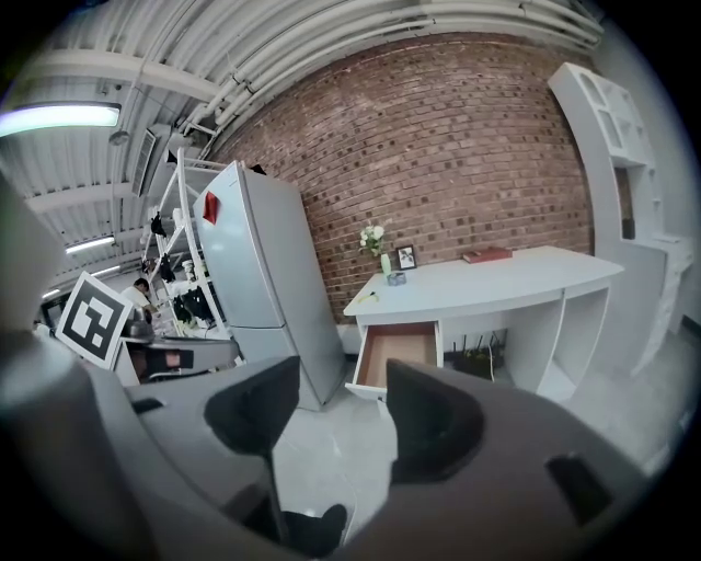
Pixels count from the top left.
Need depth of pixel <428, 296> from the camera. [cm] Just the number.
55.1
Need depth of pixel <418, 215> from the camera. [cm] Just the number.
94.2
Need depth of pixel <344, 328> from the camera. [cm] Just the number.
131.8
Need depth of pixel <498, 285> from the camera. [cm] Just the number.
45.4
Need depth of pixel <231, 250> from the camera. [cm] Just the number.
73.1
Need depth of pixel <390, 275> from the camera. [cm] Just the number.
81.3
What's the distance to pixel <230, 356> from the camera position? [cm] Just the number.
17.2
